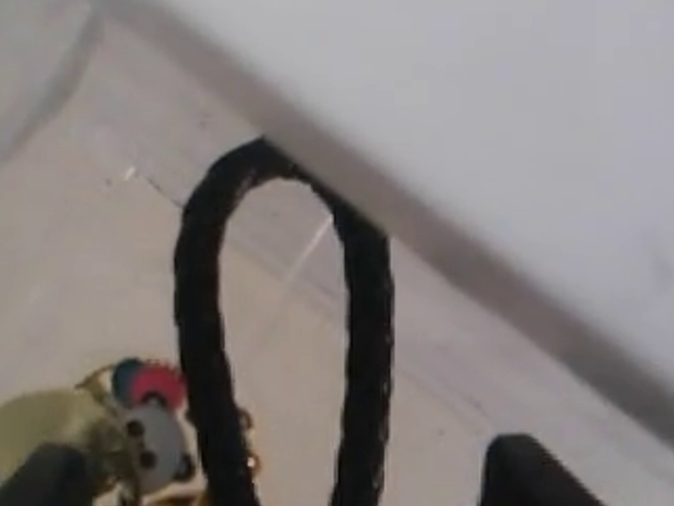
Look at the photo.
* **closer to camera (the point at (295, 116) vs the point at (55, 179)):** the point at (295, 116)
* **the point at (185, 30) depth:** 5.4 cm
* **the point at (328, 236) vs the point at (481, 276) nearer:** the point at (481, 276)
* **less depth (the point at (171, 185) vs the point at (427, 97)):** the point at (427, 97)
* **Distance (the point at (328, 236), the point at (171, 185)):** 4.7 cm
